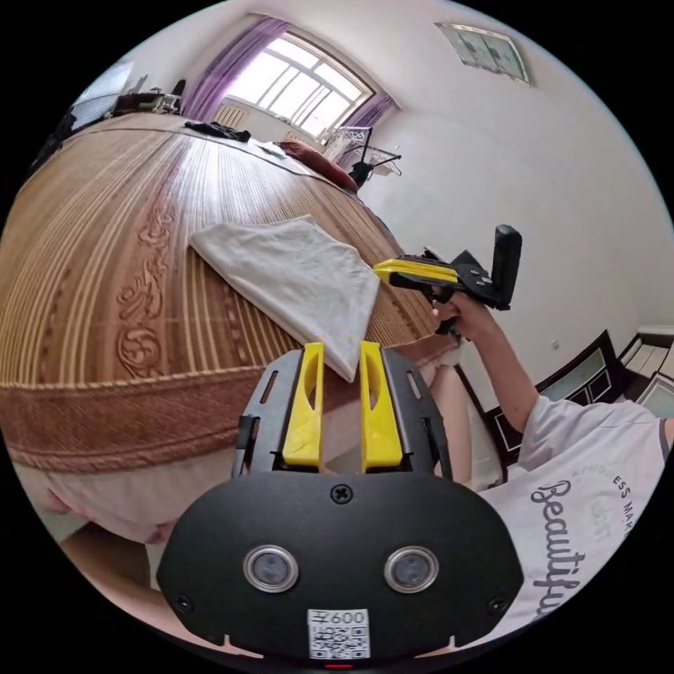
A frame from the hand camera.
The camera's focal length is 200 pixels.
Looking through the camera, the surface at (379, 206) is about 146.3 inches away.
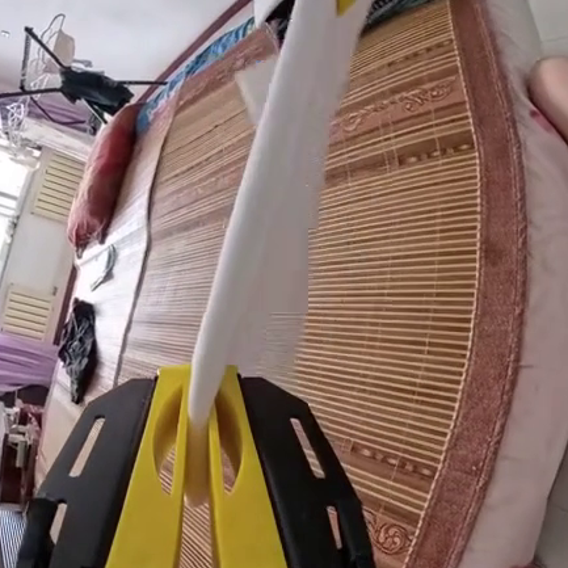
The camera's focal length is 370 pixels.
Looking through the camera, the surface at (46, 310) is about 175.1 inches away.
